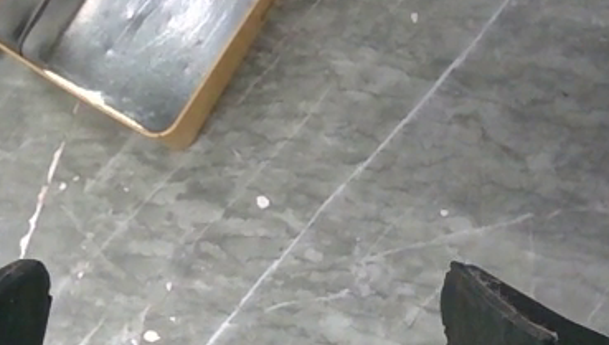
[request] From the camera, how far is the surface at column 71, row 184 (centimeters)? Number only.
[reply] 39.2
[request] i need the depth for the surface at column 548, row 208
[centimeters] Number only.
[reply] 38.7
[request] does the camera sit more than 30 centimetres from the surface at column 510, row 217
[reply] Yes.
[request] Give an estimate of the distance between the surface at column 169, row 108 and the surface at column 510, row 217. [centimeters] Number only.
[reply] 19.4
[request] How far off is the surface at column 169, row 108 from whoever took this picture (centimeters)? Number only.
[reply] 39.2
